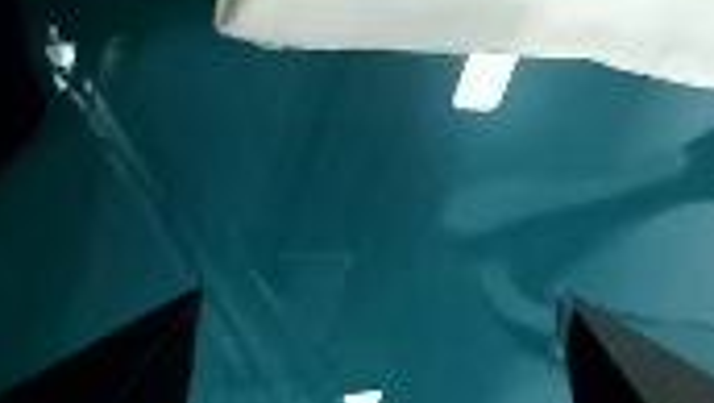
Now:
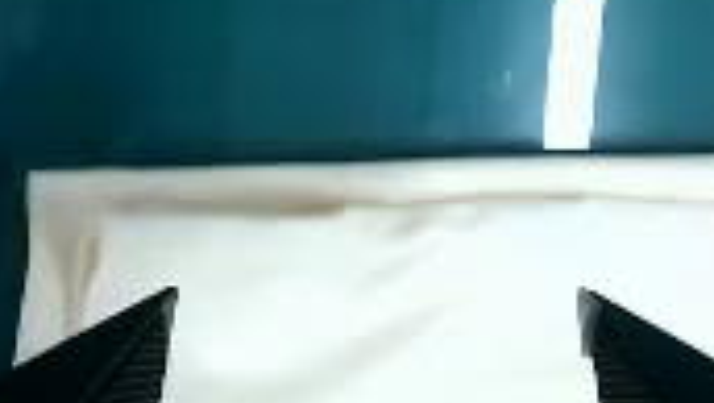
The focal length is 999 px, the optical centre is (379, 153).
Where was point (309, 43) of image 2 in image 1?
out of view
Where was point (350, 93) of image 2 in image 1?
out of view
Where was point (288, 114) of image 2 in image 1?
out of view
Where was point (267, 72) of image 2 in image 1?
out of view
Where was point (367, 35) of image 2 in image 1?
out of view
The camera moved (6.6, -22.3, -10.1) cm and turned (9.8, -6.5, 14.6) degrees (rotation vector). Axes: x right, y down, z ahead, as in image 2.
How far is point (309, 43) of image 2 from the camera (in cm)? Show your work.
Match in image 1: out of view, so can't triangulate
Depth ≈ 26.9 cm
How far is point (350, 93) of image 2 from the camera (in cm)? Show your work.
Match in image 1: out of view, so can't triangulate
Depth ≈ 27.7 cm
